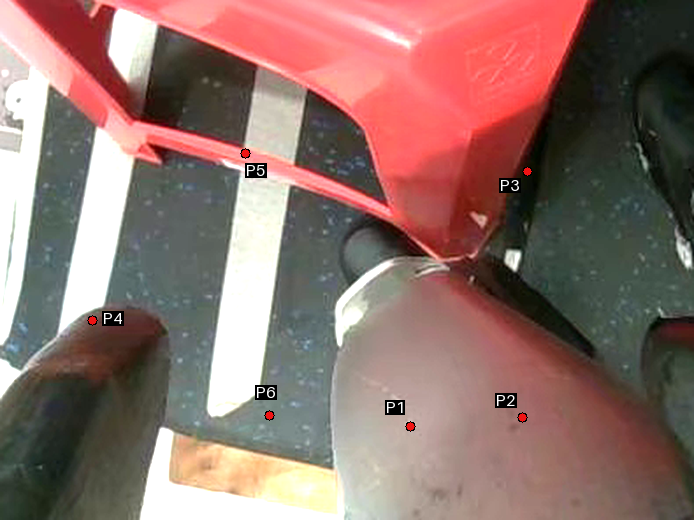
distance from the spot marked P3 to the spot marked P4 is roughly 57 cm
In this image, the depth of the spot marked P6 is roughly 65 cm.
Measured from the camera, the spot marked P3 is 62 cm away.
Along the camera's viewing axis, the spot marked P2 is 13 cm out.
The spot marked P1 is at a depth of 15 cm.
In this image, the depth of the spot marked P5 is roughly 59 cm.
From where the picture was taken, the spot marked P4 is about 9 cm away.
